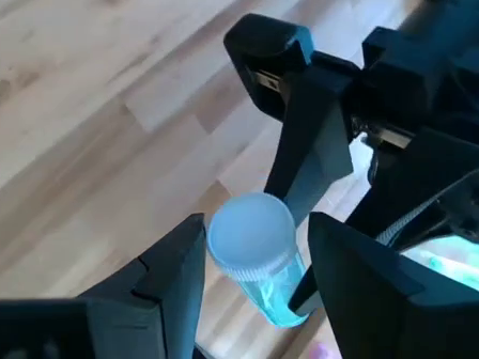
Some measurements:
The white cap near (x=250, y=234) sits 8 mm from the gripper's fingertips.
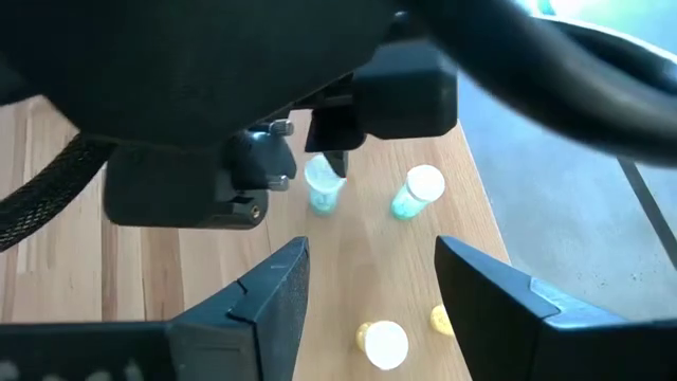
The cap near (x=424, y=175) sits 144 mm from the gripper's fingertips.
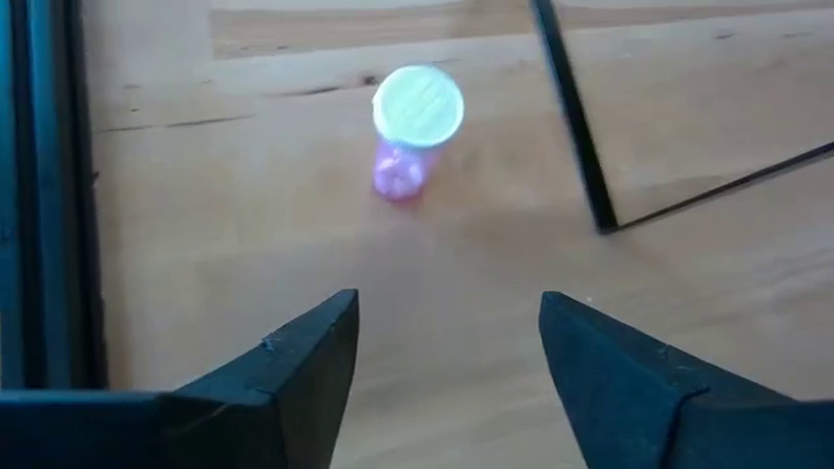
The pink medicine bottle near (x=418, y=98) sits 63 mm from the gripper's fingertips.
